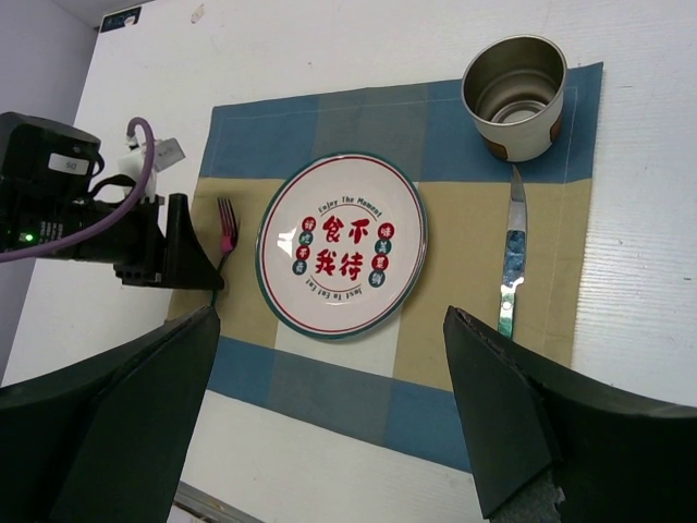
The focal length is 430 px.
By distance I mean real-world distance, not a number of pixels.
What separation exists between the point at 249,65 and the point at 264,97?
0.066 meters

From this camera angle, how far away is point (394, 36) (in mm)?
487

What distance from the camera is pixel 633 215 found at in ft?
1.131

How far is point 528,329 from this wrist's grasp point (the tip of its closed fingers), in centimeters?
26.8

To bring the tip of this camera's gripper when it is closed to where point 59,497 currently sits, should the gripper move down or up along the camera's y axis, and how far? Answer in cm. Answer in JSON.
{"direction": "down", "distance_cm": 2.1}

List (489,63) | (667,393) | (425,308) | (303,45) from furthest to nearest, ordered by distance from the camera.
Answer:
(303,45), (425,308), (489,63), (667,393)

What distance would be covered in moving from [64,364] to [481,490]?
0.720 metres

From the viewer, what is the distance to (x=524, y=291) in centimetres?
37.0

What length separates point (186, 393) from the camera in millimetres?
121

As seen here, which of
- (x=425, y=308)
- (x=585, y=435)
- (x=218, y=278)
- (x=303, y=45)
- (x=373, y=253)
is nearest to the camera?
(x=585, y=435)

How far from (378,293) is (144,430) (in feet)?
1.110

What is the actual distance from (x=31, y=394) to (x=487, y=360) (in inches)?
3.70

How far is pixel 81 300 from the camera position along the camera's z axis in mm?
658

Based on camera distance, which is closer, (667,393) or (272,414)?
(667,393)

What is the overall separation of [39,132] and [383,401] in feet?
1.221

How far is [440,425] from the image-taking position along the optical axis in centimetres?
37.8

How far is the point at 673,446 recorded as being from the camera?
0.048 metres

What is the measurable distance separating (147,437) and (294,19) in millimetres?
599

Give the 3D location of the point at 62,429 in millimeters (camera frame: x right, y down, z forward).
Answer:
(-47, 26, 69)

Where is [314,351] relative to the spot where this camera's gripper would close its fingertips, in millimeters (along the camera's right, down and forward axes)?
(-30, 71, 299)

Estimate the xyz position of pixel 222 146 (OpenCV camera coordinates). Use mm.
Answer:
(-171, -164, 576)

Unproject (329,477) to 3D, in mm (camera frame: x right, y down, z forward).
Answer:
(-19, 206, 417)

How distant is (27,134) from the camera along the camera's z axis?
333 mm

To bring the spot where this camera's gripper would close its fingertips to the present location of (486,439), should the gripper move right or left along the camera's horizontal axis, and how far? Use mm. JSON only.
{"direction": "right", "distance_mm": 41}

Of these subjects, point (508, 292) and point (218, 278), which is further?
point (218, 278)

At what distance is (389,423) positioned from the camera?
1.309 ft

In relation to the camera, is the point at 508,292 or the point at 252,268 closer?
the point at 508,292
